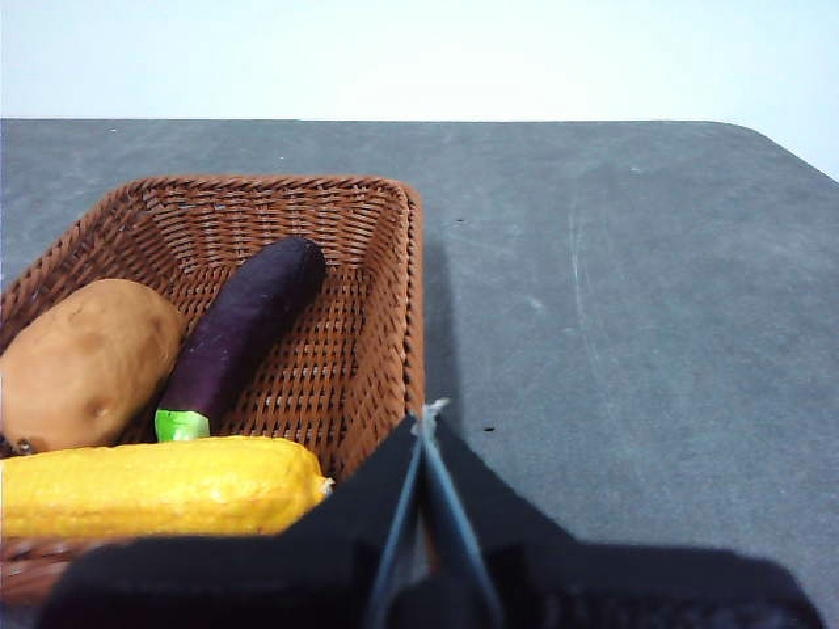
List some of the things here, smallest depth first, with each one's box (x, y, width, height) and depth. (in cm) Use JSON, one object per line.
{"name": "yellow corn cob", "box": [0, 436, 328, 101], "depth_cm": 19.9}
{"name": "brown potato", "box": [0, 279, 185, 173], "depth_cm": 22.8}
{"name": "purple eggplant", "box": [155, 237, 171, 203], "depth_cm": 31.1}
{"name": "brown wicker basket", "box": [0, 176, 423, 427], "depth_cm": 32.1}

